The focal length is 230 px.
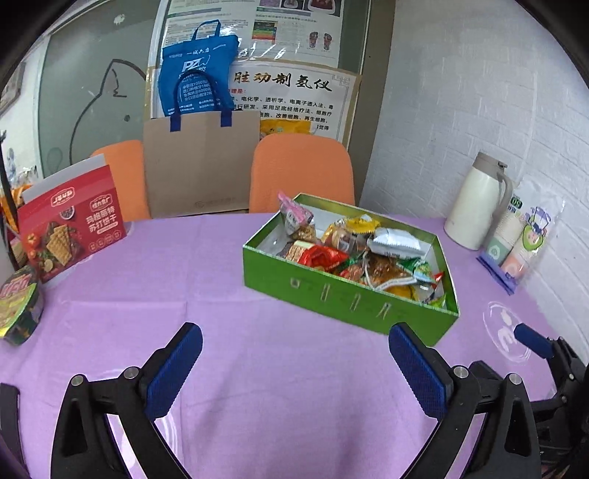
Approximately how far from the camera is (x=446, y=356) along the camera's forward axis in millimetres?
233

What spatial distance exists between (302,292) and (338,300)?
0.04m

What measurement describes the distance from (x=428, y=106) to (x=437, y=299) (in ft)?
2.56

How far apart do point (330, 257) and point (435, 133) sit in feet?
2.35

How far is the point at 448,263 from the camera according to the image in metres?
0.41

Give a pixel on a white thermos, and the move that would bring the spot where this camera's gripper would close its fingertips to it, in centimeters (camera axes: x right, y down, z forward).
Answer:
[479,206], offset (45.7, -16.4, 28.6)

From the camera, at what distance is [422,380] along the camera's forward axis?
0.229 feet

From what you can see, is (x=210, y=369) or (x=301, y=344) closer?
(x=210, y=369)

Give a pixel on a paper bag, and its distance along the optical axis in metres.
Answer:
(199,166), 0.679 metres

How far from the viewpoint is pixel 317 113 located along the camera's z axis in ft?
2.87

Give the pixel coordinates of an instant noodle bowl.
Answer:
(18, 302)

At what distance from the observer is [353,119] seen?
914 millimetres

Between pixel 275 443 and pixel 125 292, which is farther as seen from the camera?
pixel 125 292

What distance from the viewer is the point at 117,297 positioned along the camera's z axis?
0.820 feet

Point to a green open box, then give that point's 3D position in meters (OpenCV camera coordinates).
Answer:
(331, 299), at (0.042, 0.046, 0.257)

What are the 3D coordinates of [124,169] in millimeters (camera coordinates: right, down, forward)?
(-631, -329, 614)

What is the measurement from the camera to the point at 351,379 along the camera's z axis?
0.21 m

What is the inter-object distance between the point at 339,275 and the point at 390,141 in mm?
888

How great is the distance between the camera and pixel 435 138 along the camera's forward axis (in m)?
0.61

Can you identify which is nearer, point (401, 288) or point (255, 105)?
point (401, 288)

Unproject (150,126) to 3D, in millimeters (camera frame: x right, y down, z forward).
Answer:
(-483, -441, 543)

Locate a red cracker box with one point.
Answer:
(70, 232)
